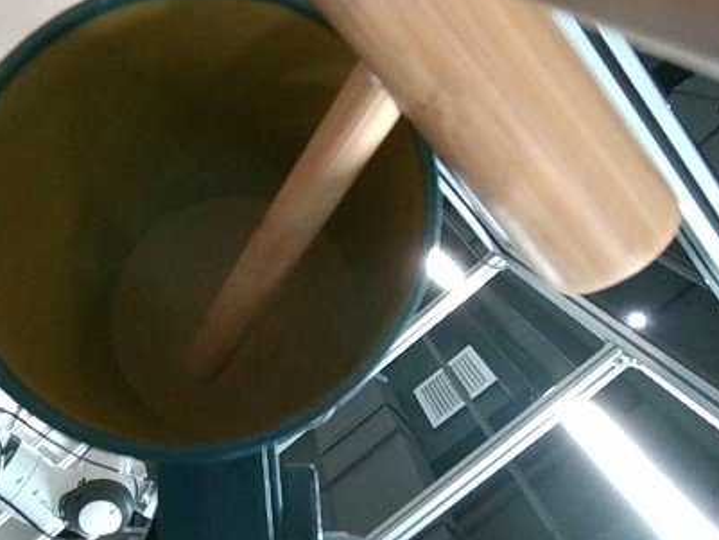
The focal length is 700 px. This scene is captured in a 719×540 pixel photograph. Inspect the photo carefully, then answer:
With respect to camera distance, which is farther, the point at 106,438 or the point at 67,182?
the point at 67,182

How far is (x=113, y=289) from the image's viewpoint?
0.448ft

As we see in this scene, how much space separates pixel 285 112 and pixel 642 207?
6.0 centimetres

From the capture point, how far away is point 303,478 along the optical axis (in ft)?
0.493

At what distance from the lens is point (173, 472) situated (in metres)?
0.110

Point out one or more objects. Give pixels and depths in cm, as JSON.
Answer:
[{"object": "thin peg", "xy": [298, 212], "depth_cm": 10.7}]

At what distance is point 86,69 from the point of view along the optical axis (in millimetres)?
102

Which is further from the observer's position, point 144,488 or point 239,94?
point 144,488

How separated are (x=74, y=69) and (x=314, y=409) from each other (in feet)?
0.204

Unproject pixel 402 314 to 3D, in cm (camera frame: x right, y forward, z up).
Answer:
(0.6, 10.4, -0.7)

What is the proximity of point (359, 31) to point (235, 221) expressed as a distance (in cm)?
5.9

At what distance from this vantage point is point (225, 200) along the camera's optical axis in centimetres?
14.4

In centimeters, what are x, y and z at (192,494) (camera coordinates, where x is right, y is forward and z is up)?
(-2.7, 11.0, -3.6)

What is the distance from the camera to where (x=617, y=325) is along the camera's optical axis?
4.503ft

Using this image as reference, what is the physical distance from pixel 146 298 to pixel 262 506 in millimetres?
50

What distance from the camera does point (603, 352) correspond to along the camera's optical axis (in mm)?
1351

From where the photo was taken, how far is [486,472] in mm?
1353

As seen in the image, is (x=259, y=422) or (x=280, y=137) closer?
(x=259, y=422)
